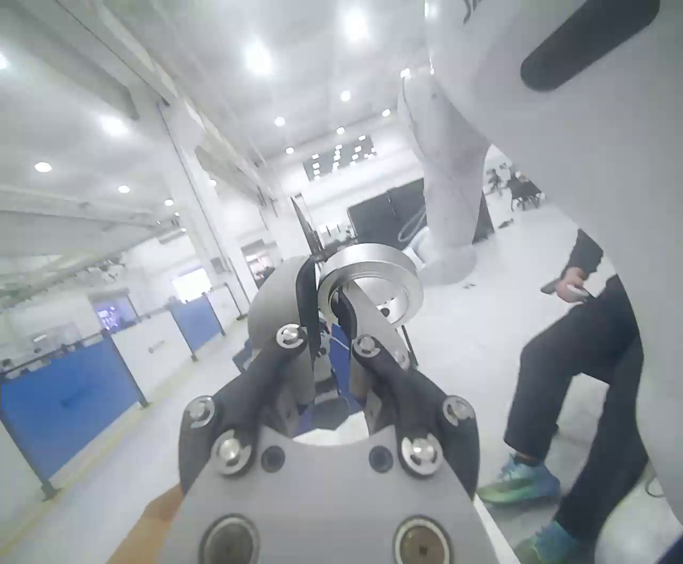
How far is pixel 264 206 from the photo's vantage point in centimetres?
722.1

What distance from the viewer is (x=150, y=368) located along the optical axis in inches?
146.25

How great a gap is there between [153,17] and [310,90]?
296.9 cm

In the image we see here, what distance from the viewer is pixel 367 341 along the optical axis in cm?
9.4

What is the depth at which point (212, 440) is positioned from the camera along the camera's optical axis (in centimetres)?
6.6

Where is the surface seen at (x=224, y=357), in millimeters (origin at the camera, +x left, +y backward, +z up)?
(1783, -4224, -1242)

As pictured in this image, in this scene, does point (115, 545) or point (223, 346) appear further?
point (223, 346)

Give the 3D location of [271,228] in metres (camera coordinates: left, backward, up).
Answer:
(1.677, -7.224, 1.520)

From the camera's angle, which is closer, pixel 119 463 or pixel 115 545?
pixel 115 545

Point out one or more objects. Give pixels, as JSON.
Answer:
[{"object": "ring", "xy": [373, 280]}]

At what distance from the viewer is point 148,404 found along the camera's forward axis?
3.360m

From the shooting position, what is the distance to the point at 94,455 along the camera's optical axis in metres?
2.523

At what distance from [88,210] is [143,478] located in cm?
478.2

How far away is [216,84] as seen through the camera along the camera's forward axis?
4.180 m

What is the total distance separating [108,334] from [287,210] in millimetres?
5280

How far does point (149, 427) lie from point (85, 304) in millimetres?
3410

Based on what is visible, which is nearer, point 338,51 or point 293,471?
point 293,471

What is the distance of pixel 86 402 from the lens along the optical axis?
103.80 inches
